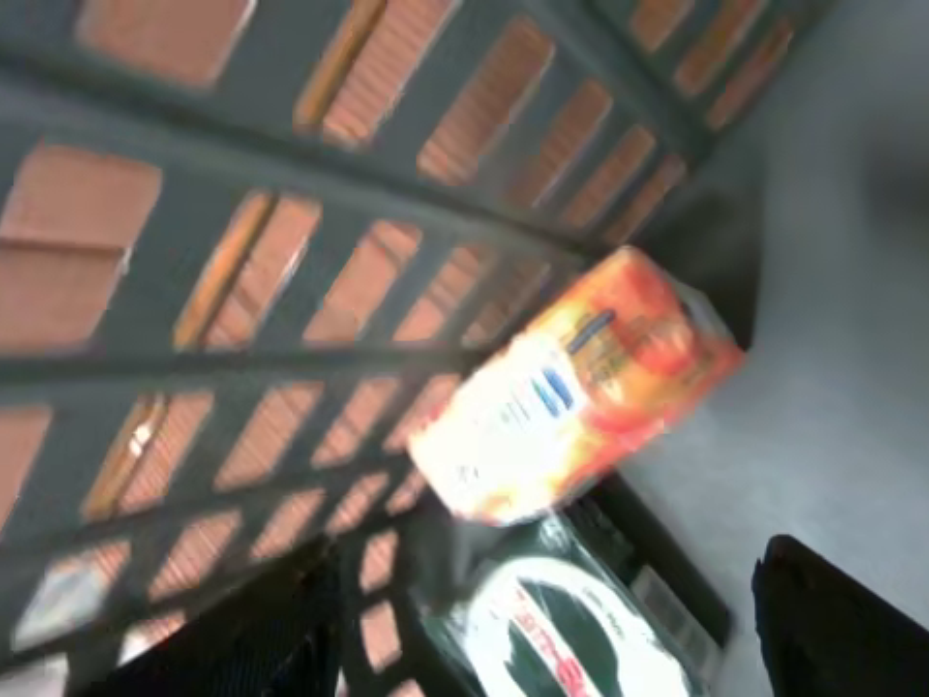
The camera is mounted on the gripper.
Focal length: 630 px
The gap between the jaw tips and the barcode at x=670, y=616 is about 0.087 m.
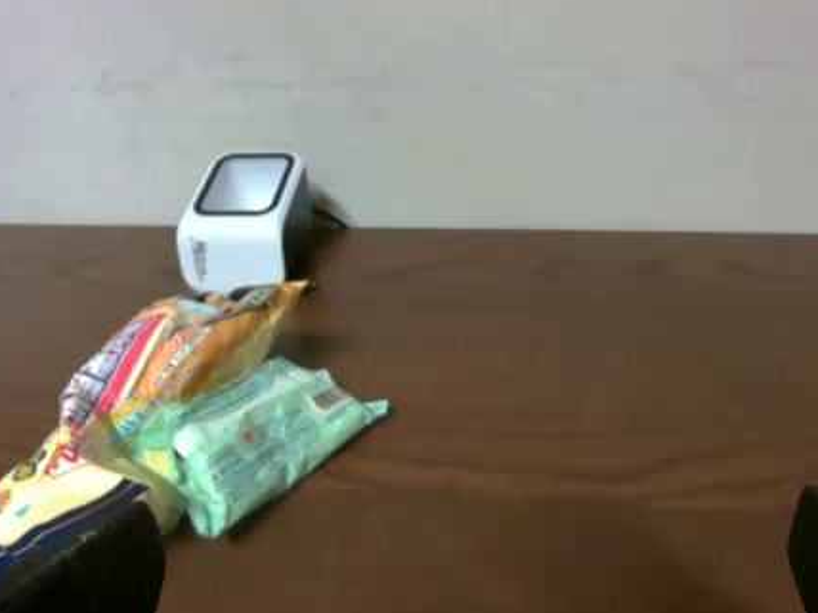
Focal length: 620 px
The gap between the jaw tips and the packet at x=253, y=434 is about 0.242 m.
